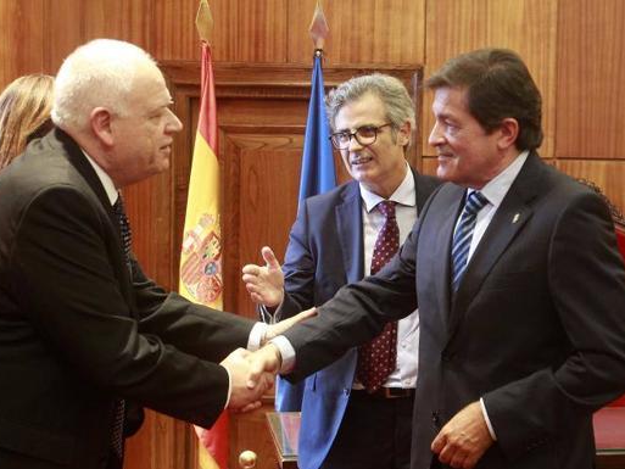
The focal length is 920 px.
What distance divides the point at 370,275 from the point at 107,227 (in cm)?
96

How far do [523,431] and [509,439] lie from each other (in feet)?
0.11

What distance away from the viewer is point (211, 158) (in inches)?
166

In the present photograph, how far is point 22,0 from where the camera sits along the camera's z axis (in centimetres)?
415

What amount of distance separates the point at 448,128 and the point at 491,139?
11 cm

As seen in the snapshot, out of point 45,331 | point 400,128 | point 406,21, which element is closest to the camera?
point 45,331

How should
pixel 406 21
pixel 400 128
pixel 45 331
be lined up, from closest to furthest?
1. pixel 45 331
2. pixel 400 128
3. pixel 406 21

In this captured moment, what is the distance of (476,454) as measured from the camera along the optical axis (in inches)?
80.5

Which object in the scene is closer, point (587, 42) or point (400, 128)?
point (400, 128)

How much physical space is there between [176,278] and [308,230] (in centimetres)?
177

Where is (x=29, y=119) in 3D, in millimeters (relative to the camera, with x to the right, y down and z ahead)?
(-867, -351, 2821)

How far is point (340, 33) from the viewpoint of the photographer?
4.72 meters

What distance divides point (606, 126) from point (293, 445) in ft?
8.87

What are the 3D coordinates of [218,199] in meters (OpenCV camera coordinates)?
(-0.43, -0.16, 4.23)

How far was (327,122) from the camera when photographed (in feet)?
13.9

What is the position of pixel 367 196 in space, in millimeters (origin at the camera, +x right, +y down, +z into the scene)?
(183, -126, 3078)

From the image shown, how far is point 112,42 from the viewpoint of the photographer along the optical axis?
2212 mm

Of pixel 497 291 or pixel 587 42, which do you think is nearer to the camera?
pixel 497 291

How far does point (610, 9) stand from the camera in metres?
4.83

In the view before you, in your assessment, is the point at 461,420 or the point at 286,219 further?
the point at 286,219

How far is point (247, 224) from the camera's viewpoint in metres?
4.79

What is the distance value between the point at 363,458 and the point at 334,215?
31.6 inches

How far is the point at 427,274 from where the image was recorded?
2.33 meters
